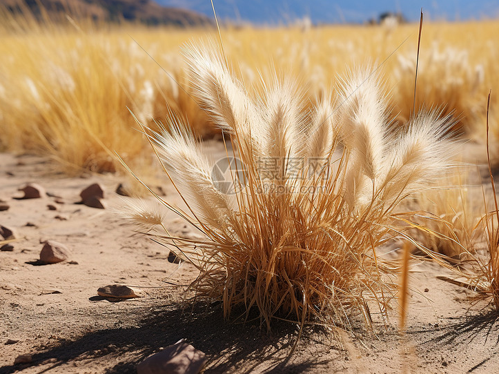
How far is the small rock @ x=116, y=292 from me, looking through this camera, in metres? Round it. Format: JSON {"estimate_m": 0.90}
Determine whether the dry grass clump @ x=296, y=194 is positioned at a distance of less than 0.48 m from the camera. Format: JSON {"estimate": false}
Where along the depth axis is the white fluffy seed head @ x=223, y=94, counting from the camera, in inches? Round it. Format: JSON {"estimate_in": 30}
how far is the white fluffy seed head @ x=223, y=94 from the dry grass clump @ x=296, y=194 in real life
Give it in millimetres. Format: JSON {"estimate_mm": 171}
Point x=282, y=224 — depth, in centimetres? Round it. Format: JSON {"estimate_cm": 80}
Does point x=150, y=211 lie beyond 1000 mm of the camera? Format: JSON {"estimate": false}
